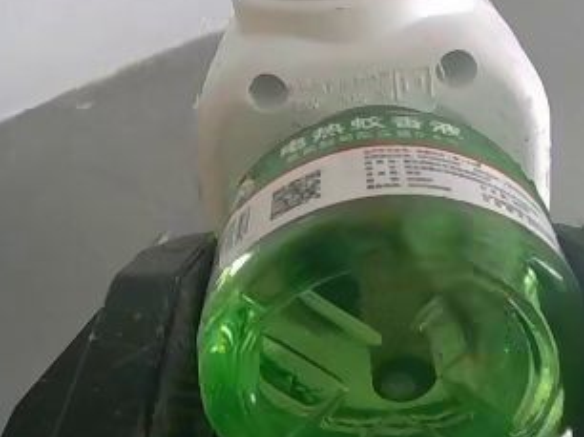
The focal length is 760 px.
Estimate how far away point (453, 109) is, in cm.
9.4
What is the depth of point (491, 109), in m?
0.10
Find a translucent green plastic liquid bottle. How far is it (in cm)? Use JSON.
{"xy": [390, 344], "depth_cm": 7.9}
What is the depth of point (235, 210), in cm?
9.0
